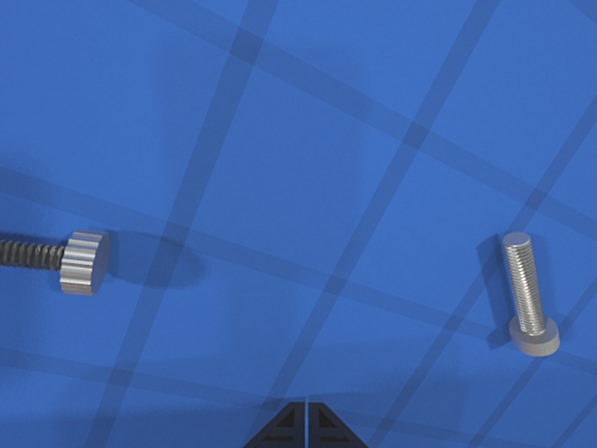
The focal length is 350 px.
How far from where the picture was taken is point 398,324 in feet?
0.312

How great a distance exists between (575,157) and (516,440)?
0.340 ft

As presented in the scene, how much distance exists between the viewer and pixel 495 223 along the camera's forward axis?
8.9 centimetres

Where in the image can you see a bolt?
(527, 300)

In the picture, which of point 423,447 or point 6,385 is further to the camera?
point 423,447

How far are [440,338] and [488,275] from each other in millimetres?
22

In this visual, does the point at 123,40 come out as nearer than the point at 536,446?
Yes

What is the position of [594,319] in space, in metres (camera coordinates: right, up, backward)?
(0.093, -0.030, -0.111)

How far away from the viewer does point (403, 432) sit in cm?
11.2

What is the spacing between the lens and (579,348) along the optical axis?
115 mm

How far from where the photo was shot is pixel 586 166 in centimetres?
8.8

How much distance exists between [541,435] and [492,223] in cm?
9.6

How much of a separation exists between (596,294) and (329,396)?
0.284 feet

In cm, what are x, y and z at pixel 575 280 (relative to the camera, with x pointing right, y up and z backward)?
(8.1, -1.7, -10.3)

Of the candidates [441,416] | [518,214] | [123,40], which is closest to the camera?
[123,40]

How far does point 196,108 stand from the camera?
0.065 meters

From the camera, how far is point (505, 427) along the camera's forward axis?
0.123 metres

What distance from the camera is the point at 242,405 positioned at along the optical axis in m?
0.094
